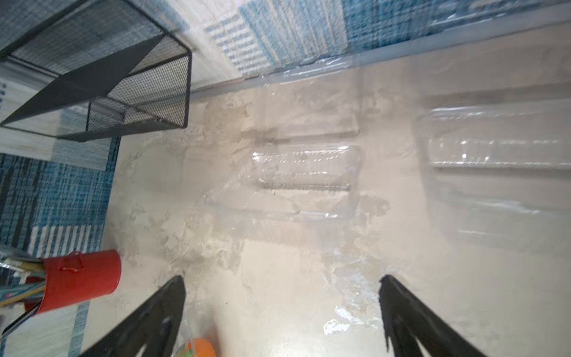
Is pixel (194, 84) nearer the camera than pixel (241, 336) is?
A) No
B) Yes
A) No
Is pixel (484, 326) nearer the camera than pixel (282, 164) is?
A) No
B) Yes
B) Yes
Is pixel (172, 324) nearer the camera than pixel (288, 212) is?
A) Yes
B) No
A) Yes
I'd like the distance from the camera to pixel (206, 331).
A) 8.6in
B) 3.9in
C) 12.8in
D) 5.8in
C) 12.8in
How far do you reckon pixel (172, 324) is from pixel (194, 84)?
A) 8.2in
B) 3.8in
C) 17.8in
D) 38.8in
C) 17.8in
